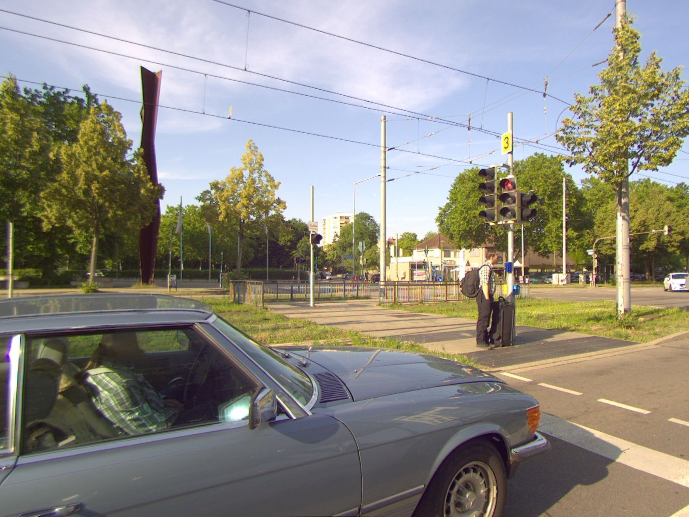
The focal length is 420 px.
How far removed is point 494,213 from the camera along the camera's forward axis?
8821mm

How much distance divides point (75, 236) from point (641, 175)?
270ft

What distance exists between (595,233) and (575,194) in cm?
754

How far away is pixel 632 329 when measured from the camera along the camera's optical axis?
9413 millimetres

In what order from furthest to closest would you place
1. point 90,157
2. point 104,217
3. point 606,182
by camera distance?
point 104,217
point 90,157
point 606,182

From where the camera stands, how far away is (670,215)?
188 ft

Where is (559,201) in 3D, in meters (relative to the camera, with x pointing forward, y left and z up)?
(52.92, -26.38, 6.77)

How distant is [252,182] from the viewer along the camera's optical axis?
33.9 metres

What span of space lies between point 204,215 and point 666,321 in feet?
86.8

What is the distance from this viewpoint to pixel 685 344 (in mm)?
8193

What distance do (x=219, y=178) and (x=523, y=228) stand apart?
4007 cm

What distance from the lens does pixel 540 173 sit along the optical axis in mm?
51873

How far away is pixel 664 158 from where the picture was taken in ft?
31.2

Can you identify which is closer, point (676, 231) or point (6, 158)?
point (6, 158)

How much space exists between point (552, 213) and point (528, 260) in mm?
26423

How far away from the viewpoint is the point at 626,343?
8.18 metres

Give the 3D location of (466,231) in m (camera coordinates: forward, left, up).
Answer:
(55.98, -15.96, 3.47)

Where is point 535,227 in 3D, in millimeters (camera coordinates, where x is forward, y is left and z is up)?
(53834, -23985, 3786)

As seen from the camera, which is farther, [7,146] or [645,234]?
[645,234]

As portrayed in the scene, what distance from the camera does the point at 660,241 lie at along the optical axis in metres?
59.2

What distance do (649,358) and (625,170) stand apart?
5.36 meters

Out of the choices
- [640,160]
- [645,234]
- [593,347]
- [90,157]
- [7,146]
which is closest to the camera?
[593,347]

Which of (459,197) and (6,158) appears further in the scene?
(459,197)
